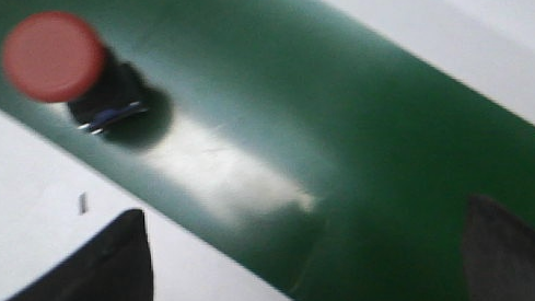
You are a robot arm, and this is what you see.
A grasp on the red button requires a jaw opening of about 2.9 cm.
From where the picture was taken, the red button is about 17.0 cm away.
